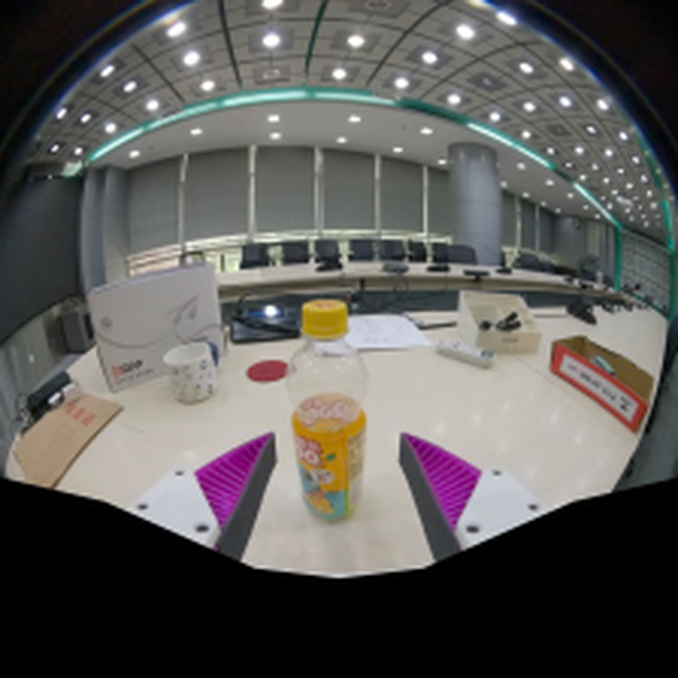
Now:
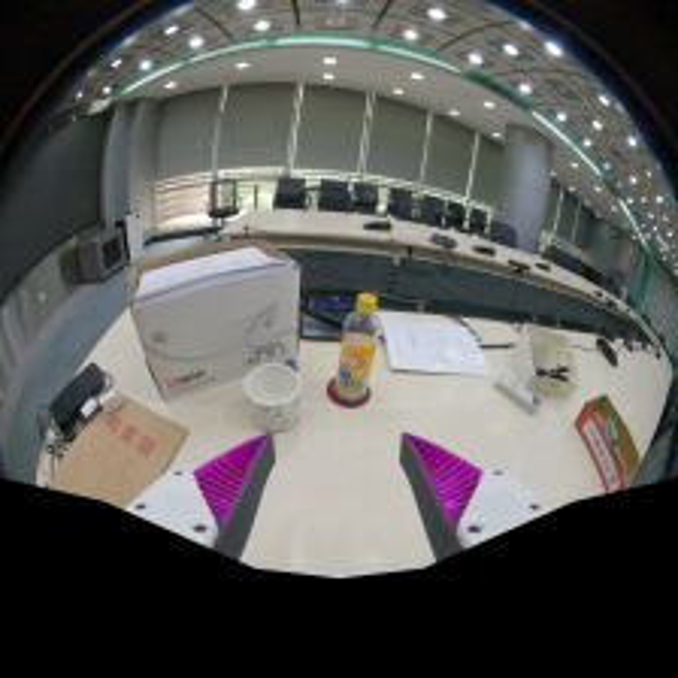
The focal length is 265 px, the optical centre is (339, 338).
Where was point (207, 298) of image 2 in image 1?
[140, 289]
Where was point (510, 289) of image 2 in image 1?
hidden
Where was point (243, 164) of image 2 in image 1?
[209, 235]
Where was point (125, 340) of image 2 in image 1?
[91, 362]
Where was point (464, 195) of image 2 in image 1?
[422, 231]
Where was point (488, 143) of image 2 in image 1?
[436, 173]
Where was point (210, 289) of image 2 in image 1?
[143, 281]
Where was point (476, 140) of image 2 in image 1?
[425, 174]
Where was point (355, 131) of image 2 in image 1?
[308, 188]
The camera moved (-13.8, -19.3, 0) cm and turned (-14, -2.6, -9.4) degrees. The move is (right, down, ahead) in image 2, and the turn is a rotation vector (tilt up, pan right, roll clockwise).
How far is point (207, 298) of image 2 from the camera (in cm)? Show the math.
Same point in image 1: (140, 289)
Lens distortion: too large to triangulate
Estimated depth ≈ 38.6 cm
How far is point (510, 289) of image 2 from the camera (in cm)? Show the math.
Same point in image 1: hidden, so can't triangulate
Estimated depth ≈ 196.6 cm
